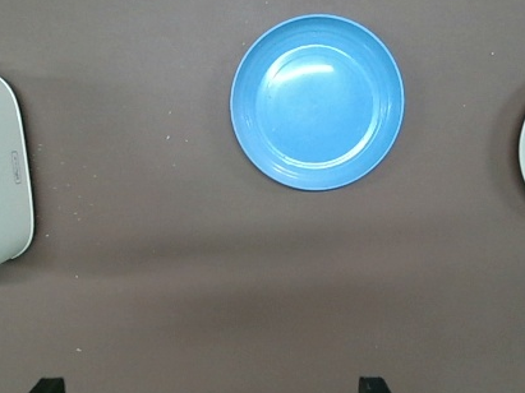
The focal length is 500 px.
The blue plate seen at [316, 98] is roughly 19.9 centimeters across.
